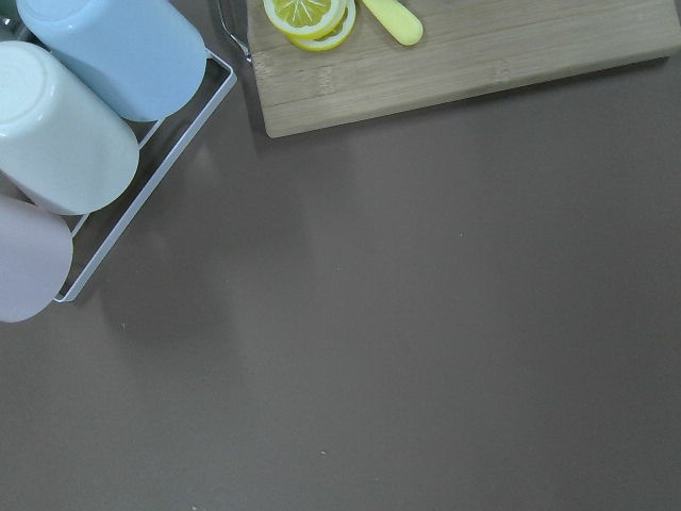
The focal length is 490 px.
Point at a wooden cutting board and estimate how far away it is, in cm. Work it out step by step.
Pixel: (481, 47)
Opposite edges: (254, 68), (603, 68)
Apparent size = 603 − 254 = 349 px
True size ≈ 27.3 cm
Depth = focal length × true size ÷ apparent size = 490 × 27.3 ÷ 349 = 38.3 cm
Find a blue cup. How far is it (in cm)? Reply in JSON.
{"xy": [133, 50], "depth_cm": 26.9}
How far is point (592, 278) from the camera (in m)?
0.388
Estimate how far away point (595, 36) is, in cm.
38.0
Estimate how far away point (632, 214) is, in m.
0.389
